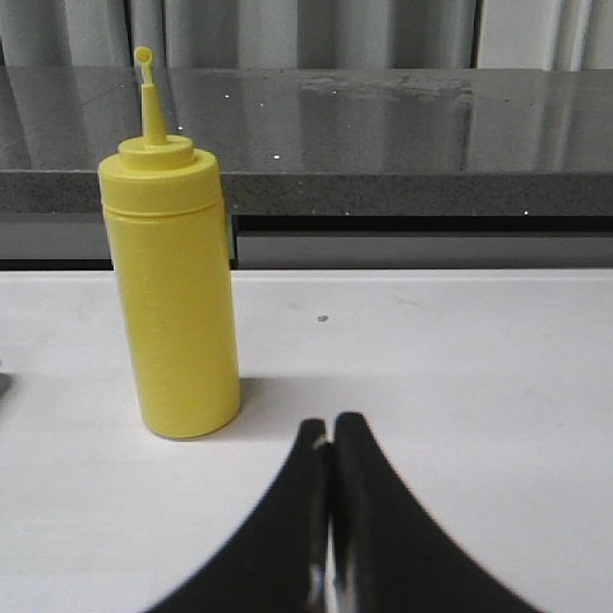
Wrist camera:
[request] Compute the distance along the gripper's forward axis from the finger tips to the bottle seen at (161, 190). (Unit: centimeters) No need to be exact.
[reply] 21 centimeters
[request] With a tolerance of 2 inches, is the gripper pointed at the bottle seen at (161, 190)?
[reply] no
